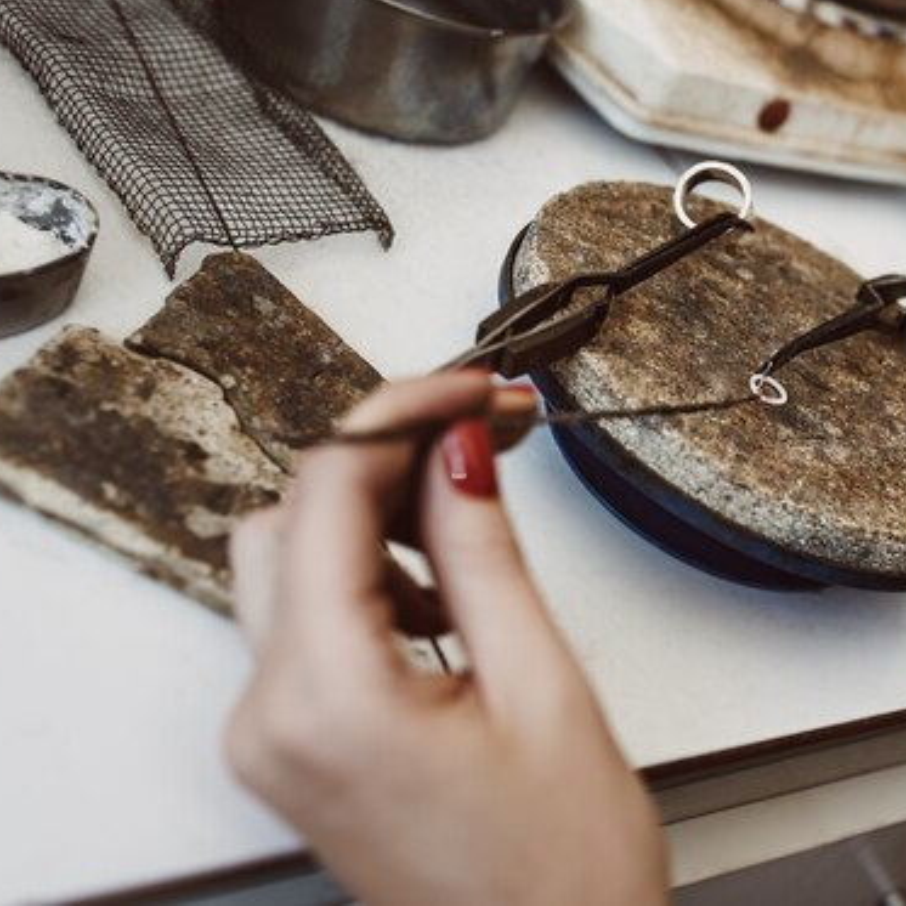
What depth does the camera see the metal tweezers @ [579, 324] at? Use a full sentence.
Answer: The metal tweezers @ [579, 324] is at a depth of 18.3 inches.
I'd like the distance from the camera to the spot at pixel [409, 623]. Use a full sentence.
Answer: The spot at pixel [409, 623] appears at a camera distance of 15.9 inches.
Does the gap between the lens and the spot at pixel [299, 6] exceed 9 inches? True or false?
Answer: true
If I'm looking through this camera, how far away is the spot at pixel [355, 278]? Use a full sentence.
Answer: The camera sees the spot at pixel [355, 278] at a depth of 20.3 inches.
Find the distance between the spot at pixel [569, 326] and the camera. Use a full sentence.
Answer: Relative to the camera, the spot at pixel [569, 326] sits at a depth of 18.2 inches.
